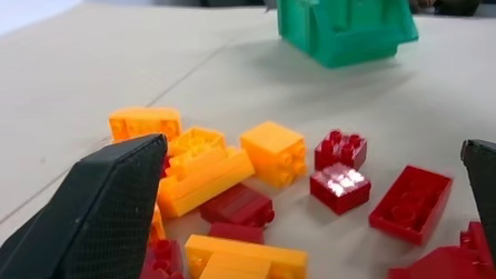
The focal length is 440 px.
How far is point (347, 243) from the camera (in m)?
0.27
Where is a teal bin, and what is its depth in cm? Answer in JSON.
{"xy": [335, 35], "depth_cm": 50.5}
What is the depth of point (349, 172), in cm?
30.7
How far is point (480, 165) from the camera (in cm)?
9.6
